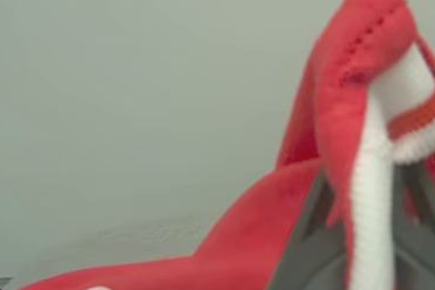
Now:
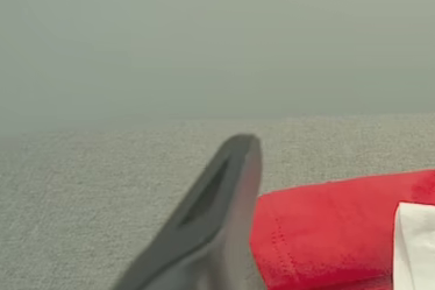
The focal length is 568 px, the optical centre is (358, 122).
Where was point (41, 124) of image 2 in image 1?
[157, 189]
